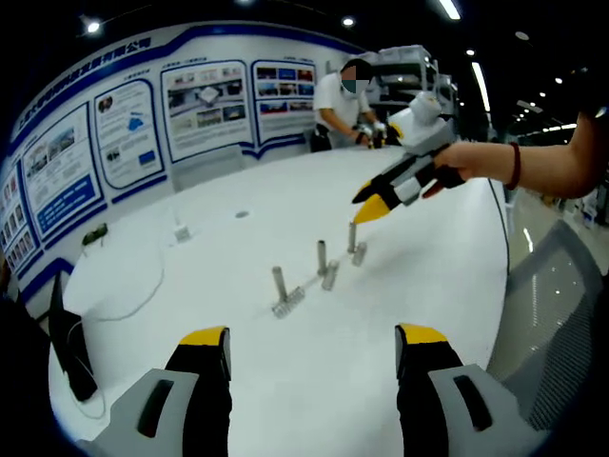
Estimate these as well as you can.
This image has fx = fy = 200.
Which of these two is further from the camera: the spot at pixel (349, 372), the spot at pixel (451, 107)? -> the spot at pixel (451, 107)
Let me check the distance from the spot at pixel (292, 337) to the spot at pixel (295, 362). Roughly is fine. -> ~3cm
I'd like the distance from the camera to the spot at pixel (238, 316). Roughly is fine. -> ~25cm
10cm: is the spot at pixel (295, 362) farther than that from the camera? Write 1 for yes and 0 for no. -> 1
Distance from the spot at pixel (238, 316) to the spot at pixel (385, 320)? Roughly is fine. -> ~19cm
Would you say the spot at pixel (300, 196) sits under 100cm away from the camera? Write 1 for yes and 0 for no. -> 1
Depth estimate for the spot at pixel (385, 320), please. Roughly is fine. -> ~22cm
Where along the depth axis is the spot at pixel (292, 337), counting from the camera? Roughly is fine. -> ~22cm
